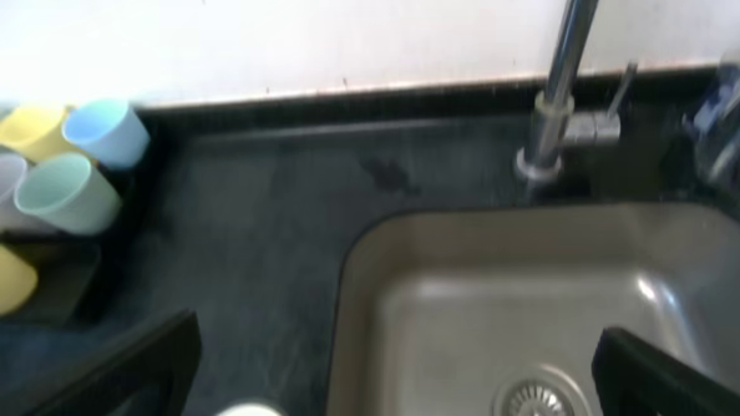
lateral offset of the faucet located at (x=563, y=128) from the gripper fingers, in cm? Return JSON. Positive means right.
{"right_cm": 16.1}
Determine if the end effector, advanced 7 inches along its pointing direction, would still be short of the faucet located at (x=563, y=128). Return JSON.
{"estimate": true}
